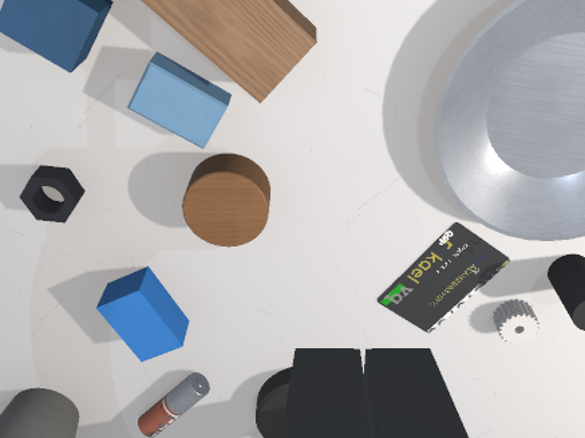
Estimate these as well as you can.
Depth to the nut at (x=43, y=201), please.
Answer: 40.5 cm
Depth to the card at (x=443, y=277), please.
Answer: 43.9 cm
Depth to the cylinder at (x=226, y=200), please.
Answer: 37.8 cm
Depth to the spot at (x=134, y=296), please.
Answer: 41.7 cm
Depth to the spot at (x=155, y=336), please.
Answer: 43.6 cm
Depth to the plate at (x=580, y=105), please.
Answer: 36.8 cm
